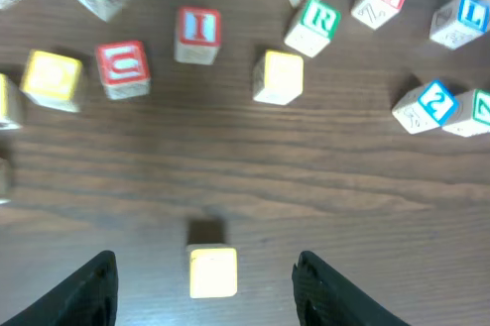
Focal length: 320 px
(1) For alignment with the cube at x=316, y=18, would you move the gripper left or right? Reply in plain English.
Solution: Horizontally, the cube at x=316, y=18 is offset from the gripper to the right.
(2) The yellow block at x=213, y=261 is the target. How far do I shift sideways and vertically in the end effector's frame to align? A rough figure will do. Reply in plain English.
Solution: The sideways and vertical offset from the gripper's axis to the yellow block at x=213, y=261 is 1 cm right and 8 cm down.
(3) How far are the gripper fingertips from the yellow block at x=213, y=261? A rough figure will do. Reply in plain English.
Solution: Distance from the claw tips to the yellow block at x=213, y=261 is estimated at 12 cm.
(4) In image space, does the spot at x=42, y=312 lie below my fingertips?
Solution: Yes.
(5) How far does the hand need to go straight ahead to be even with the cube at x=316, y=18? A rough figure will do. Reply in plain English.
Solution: In the gripper's forward direction, the gap from the tips to the cube at x=316, y=18 measures 21 cm.
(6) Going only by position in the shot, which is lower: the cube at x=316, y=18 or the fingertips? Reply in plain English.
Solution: In the shot, the fingertips appear lower than the cube at x=316, y=18.
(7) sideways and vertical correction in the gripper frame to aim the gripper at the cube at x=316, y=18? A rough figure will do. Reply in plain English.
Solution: In the gripper's own frame, pointing the fingers straight at the cube at x=316, y=18 calls for a shift of 9 cm right and 6 cm up.
